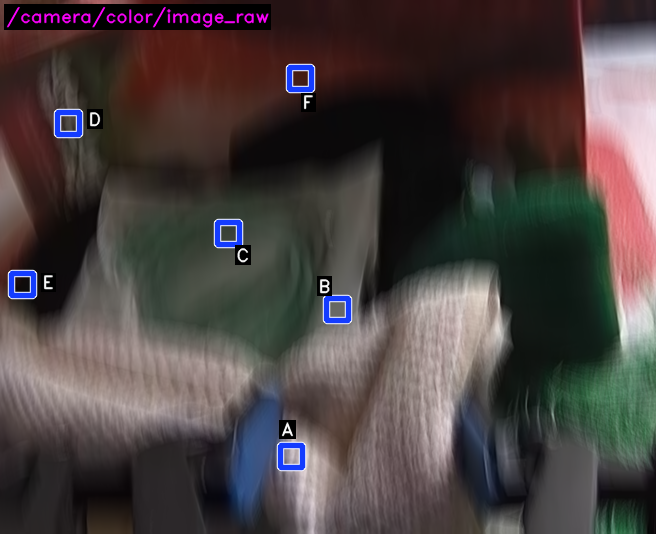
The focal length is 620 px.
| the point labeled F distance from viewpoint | 25 centimeters |
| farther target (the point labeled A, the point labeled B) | the point labeled B |
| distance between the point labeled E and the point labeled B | 17 centimeters |
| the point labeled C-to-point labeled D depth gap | 5 centimeters |
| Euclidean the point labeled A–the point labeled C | 14 centimeters |
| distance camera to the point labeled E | 29 centimeters |
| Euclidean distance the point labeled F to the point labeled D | 13 centimeters |
